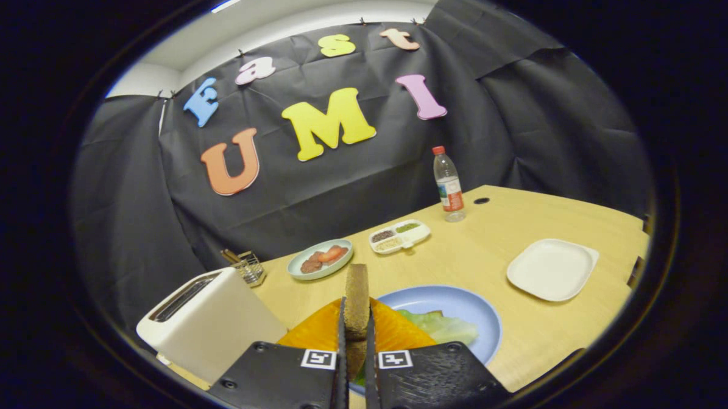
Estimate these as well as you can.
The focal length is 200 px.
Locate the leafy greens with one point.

(446,327)

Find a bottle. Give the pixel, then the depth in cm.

(448,184), 49 centimeters

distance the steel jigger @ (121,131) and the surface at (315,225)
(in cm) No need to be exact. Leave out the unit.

not found

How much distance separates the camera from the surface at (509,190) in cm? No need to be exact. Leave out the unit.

58

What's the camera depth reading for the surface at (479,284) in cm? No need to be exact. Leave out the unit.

24

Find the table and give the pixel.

(492,245)

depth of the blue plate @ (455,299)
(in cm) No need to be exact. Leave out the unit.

21

